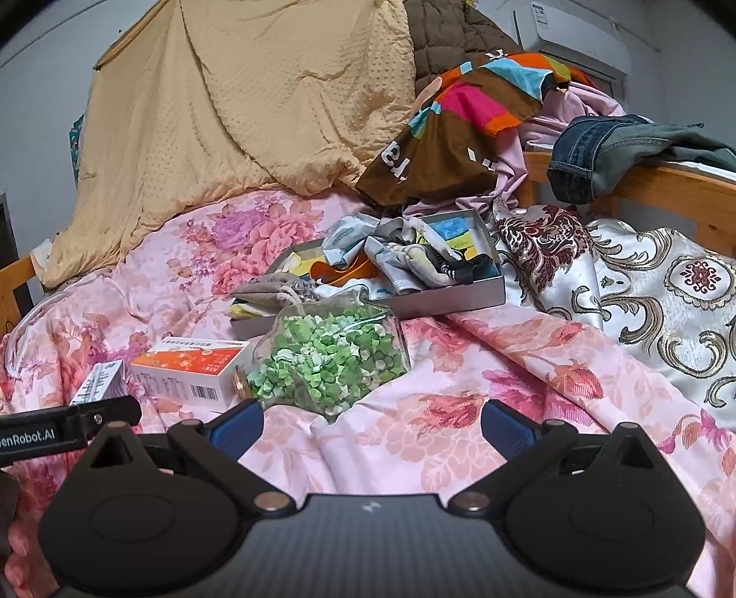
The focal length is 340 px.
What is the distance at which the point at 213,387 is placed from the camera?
0.993 ft

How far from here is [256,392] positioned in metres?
0.304

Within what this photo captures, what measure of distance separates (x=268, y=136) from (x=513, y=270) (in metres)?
0.792

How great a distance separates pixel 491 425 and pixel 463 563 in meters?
0.084

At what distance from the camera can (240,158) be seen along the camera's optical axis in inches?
32.18

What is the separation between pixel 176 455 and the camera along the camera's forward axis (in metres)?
0.075

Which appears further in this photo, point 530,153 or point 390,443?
point 530,153

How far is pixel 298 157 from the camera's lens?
79.0cm

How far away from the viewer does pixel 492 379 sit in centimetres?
28.1

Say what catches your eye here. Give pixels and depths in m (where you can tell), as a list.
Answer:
- orange-white carton [189, 370]: 0.304 m
- wooden rail [667, 192]
- beige drawstring pouch [272, 291]: 0.422 m
- white carton [99, 382]: 0.301 m
- grey shallow box [465, 298]: 0.365 m
- brocade cloth [644, 284]: 0.261 m

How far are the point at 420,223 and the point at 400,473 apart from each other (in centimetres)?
28.8

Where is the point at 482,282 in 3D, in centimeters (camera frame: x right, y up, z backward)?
(11.7, 3.9, -35.0)

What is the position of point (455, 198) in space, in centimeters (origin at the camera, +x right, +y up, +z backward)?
(15.3, 22.5, -59.4)

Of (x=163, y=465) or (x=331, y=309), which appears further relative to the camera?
(x=331, y=309)

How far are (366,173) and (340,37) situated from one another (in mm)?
666

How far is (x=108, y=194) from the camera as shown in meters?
0.798

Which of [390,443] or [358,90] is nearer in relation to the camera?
[390,443]

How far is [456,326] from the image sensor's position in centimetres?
38.2
